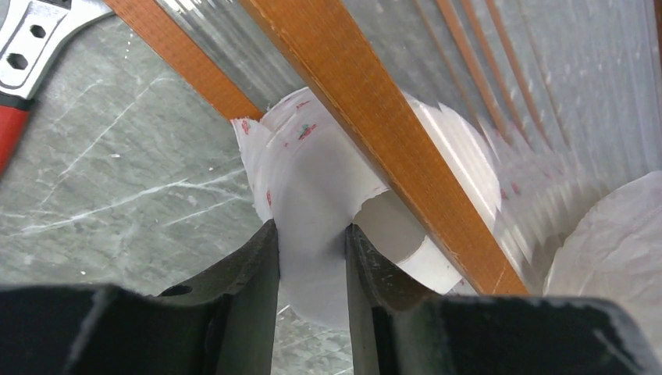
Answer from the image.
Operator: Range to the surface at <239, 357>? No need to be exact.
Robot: It's roughly 8 cm from the lens.
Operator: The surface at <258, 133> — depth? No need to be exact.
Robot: It's about 20 cm away.
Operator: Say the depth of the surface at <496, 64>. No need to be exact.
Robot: Somewhere near 30 cm.
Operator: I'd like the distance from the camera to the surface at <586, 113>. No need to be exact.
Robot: Its depth is about 36 cm.
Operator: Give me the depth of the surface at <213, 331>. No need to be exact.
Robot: It's about 6 cm away.
